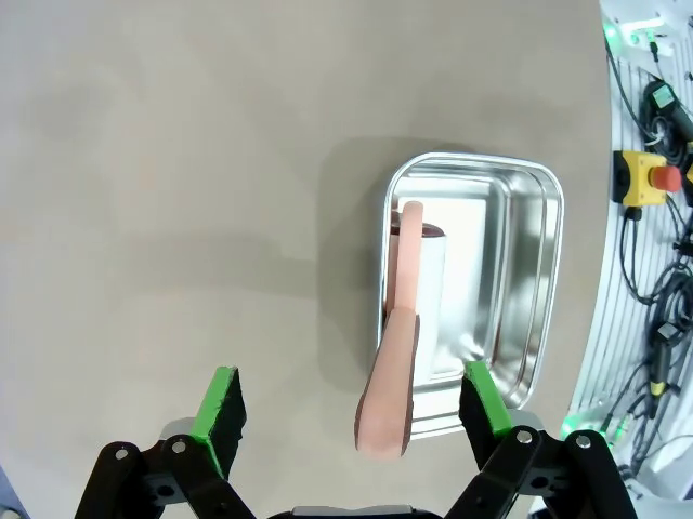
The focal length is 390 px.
* **farther of the spot at pixel [115, 480] and the spot at pixel [252, 222]:** spot at pixel [252, 222]
* **sensor-to-spot at pixel [502, 137] distance (cm):** 27
* **line length the spot at pixel [538, 350] to the spot at pixel [208, 168] (cm):** 26
* **the spot at pixel [233, 289] depth estimate (cm):** 25
* **distance from the spot at pixel [252, 222] to the spot at pixel [115, 480] (cm):** 19
* **the spot at pixel [538, 350] depth (cm):** 26
* **the spot at pixel [208, 168] depth estimate (cm):** 23
